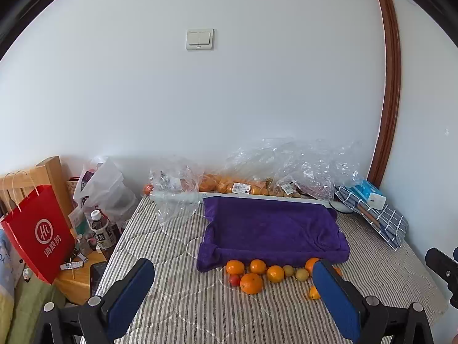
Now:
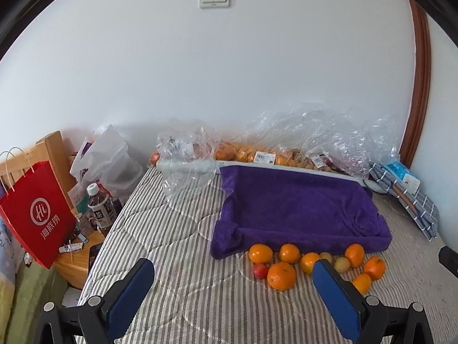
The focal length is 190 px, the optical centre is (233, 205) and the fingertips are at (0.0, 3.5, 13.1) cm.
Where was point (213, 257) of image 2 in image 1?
[198, 271]
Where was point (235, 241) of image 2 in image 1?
[215, 259]
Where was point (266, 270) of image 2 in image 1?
[239, 279]
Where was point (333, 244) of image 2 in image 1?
[295, 259]
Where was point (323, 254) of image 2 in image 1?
[286, 266]
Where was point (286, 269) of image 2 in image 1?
[254, 279]
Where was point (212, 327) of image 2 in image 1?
[200, 321]
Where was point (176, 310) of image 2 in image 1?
[172, 310]
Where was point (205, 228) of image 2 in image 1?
[192, 249]
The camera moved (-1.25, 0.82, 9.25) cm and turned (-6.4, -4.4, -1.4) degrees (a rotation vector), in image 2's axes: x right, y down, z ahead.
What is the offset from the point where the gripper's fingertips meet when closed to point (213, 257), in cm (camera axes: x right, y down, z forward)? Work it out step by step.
Match in image 1: (198, 271)
Lens distortion: too large to triangulate
Depth ≈ 27.7 cm
Right of the camera ≈ -3.1 cm
Down from the camera ≈ 7.7 cm
Offset = (right, down, depth) − fingertips = (-3.1, 7.7, 27.7) − (0.0, 3.5, 13.1) = (-3.1, 4.2, 14.6) cm
Between the fingers? no
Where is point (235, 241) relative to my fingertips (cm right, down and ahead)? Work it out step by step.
Match in image 1: (215, 259)
Lens distortion: small
Without the rotation = (215, 259) rotated by (6.4, 4.4, 1.4) degrees = (229, 236)
Disparity in x = 229 − 235 = -6 px, too small to triangulate
Depth ≈ 28.5 cm
Right of the camera = (x − centre x) × depth ÷ focal length = (235 − 233) × 28.5 ÷ 190 = 0.3 cm
Down from the camera = (y − centre y) × depth ÷ focal length = (241 − 205) × 28.5 ÷ 190 = 5.4 cm
Offset = (right, down, depth) − fingertips = (0.3, 5.4, 28.5) − (0.0, 3.5, 13.1) = (0.3, 1.9, 15.4) cm
Between the fingers? no
